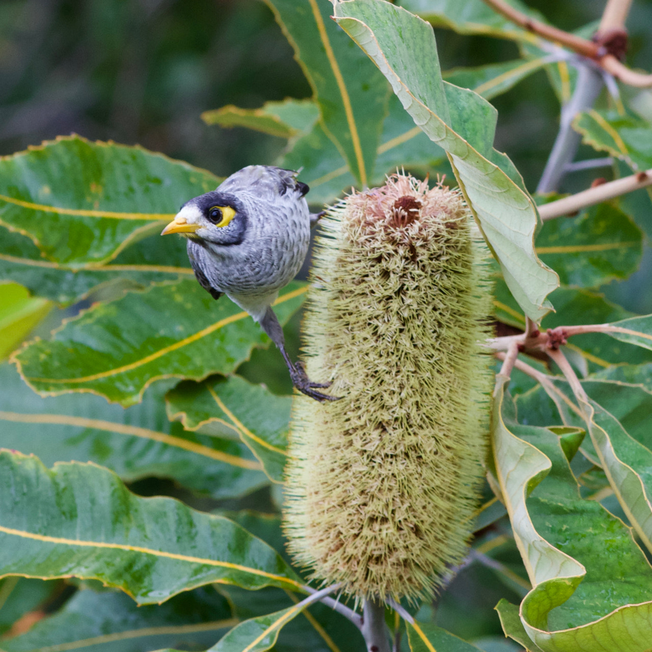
From the image, the width of the noisy miner bird @ x=251, y=247 is estimated at 0.058 metres.
The serrated green leaf @ x=148, y=342 lies at roughly 0.487 metres from the camera.
In this image, the depth of the noisy miner bird @ x=251, y=247 is roughly 0.437 metres.
In the real scene, the serrated green leaf @ x=148, y=342 and the noisy miner bird @ x=251, y=247 are separated by 0.084 metres, point to point.
